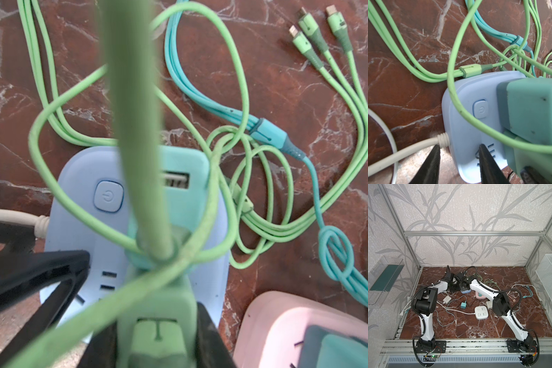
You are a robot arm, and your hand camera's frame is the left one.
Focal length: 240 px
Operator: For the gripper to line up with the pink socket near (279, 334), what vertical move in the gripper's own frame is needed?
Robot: 0.056 m down
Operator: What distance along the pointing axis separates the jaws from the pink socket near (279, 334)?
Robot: 0.026 m
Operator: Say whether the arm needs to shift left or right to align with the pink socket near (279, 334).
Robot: right
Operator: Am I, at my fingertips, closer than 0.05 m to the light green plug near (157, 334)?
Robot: yes
